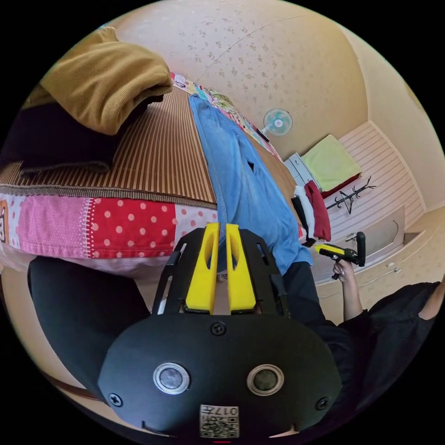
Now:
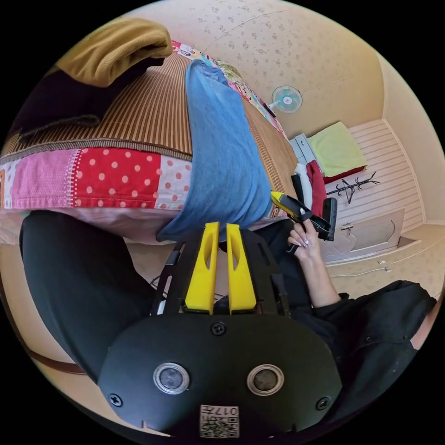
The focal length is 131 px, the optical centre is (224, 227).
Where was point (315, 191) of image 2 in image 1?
[317, 210]
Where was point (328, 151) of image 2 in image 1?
[322, 166]
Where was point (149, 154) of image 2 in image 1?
[164, 204]
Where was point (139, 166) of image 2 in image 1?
[155, 217]
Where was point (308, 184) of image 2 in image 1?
[309, 204]
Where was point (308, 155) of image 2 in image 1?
[304, 174]
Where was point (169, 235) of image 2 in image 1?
hidden
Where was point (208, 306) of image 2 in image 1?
on the gripper
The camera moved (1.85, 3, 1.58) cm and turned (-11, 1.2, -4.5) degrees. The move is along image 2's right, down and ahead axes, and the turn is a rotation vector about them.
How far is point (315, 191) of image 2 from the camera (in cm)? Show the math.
In image 1: (317, 210)
Lens distortion: too large to triangulate
Depth ~ 71.3 cm
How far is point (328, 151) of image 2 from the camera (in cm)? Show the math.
In image 1: (322, 166)
Lens distortion: too large to triangulate
Depth ~ 158.0 cm
